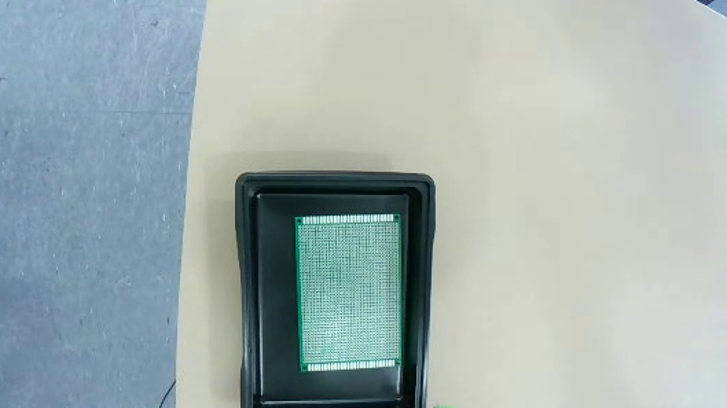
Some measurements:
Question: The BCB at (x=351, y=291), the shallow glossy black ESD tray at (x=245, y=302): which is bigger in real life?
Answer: The shallow glossy black ESD tray

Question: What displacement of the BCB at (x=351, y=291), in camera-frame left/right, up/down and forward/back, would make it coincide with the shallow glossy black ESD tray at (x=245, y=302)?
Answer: 7.6 cm to the left, then 0.6 cm down, then 3.3 cm back

